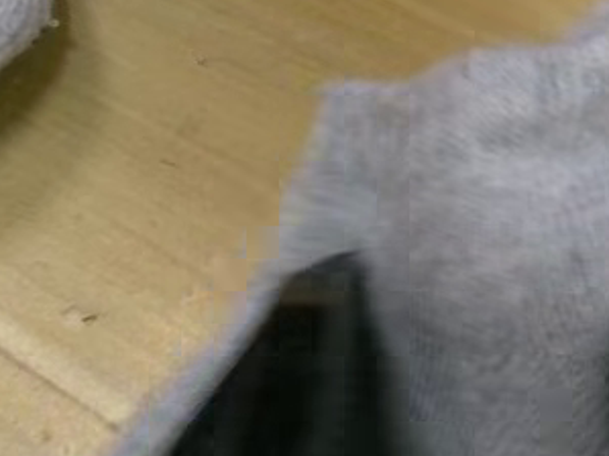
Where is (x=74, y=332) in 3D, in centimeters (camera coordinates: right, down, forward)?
(-3.2, 1.5, 11.8)

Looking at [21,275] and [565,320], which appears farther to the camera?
[21,275]

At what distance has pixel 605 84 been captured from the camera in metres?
0.10

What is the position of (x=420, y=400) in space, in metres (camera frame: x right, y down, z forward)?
(0.013, 0.018, 0.086)

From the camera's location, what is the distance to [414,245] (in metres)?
0.09

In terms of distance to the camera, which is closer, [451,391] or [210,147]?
[451,391]

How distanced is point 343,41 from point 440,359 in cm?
7.4

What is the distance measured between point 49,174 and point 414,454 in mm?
75

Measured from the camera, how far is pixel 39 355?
116 mm

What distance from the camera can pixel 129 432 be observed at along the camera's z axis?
0.354 feet

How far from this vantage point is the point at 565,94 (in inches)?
3.94

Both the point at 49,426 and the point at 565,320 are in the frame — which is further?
the point at 49,426

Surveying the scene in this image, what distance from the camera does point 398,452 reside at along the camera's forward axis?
8.6 cm

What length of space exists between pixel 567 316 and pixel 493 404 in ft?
0.04

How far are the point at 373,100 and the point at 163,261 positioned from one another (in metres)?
0.04

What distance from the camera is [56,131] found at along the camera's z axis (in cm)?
13.4

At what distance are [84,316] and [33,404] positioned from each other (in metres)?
0.01

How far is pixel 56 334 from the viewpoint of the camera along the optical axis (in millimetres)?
118

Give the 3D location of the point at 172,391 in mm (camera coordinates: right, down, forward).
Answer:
(-17, 22, 112)

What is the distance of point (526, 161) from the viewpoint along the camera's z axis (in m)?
0.10

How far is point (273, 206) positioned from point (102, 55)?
44mm
